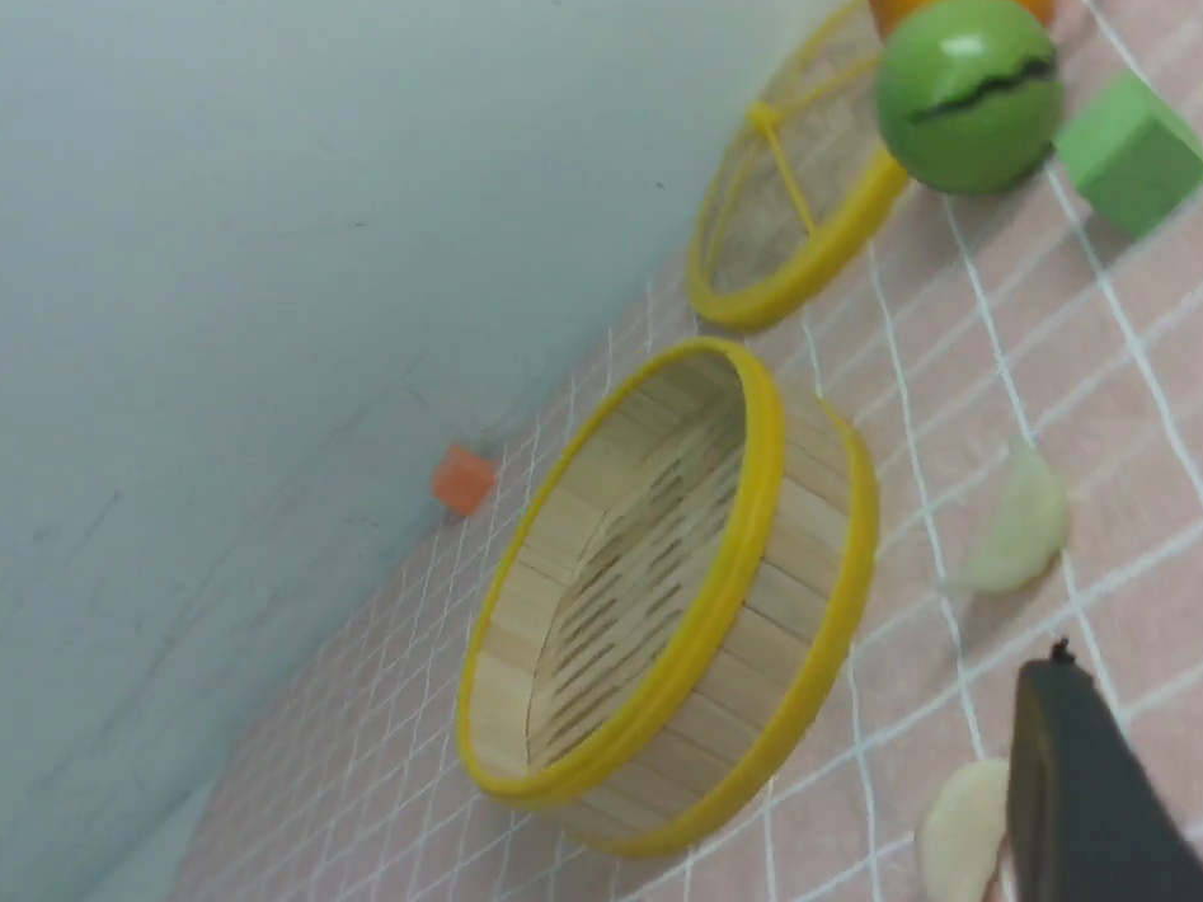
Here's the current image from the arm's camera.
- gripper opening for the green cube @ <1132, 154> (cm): 5
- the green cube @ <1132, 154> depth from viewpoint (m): 0.39
